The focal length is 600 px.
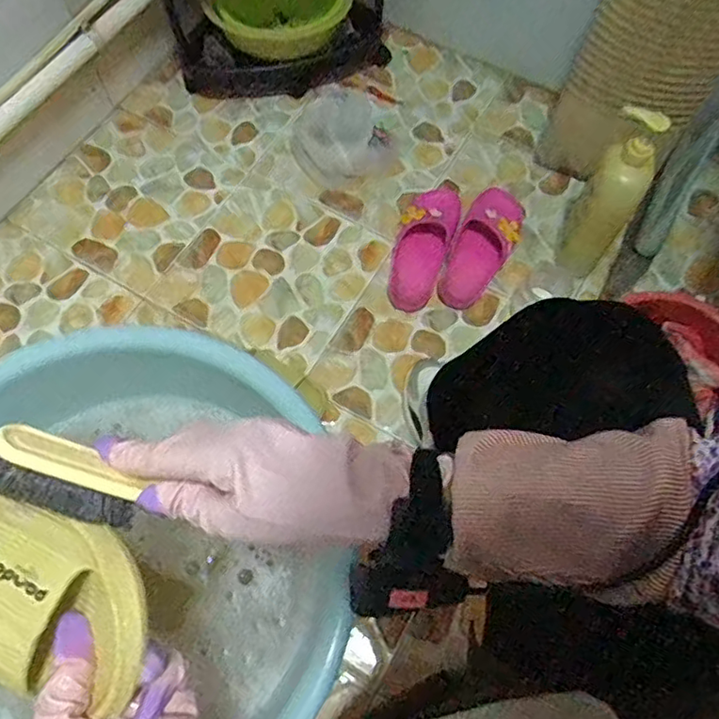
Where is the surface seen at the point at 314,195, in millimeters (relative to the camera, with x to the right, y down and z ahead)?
(-77, -284, 1038)

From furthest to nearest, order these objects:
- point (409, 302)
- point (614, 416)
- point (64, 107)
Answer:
1. point (64, 107)
2. point (409, 302)
3. point (614, 416)

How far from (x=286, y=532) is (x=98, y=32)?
0.928 metres

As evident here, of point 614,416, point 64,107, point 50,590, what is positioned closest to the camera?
point 50,590

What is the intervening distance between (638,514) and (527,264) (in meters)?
0.664

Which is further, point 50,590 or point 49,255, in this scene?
point 49,255

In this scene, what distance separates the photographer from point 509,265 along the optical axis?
94.0 cm

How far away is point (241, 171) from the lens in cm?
105.5

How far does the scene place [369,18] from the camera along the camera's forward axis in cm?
107.2

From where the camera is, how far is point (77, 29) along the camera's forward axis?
0.927 metres

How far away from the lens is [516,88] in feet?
3.372

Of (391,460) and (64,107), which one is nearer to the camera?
(391,460)

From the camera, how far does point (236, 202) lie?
1031mm

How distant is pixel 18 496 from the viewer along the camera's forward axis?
0.351 metres

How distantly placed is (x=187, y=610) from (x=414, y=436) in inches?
14.89

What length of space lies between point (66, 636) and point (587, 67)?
0.899 m

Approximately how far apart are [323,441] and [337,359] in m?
0.554

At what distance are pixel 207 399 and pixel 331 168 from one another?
530mm

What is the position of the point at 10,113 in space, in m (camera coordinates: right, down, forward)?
(-0.563, -0.398, 0.971)

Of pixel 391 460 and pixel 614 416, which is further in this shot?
pixel 614 416

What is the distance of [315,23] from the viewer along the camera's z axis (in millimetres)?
1019

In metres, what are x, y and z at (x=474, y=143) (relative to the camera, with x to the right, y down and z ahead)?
(0.199, -0.372, 1.037)

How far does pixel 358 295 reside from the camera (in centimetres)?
95.7
